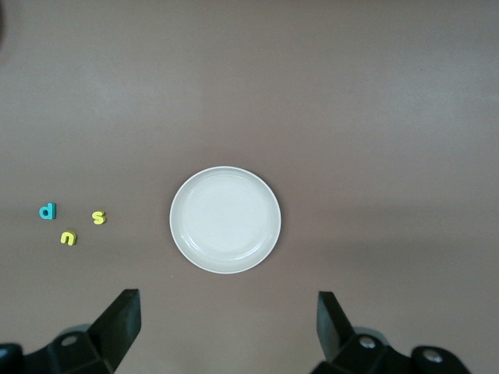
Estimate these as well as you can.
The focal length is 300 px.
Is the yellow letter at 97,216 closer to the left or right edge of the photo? left
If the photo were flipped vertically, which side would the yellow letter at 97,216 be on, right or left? left
